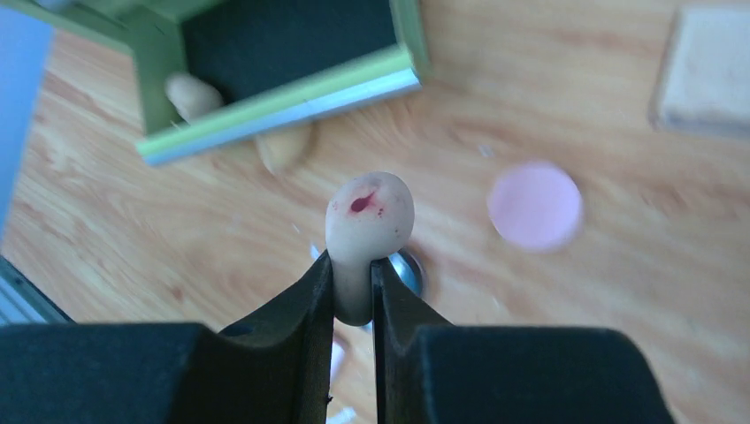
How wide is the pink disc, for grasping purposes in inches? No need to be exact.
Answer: That'd be about 2 in.
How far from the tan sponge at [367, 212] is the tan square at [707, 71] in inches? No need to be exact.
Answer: Straight line: 9 in.
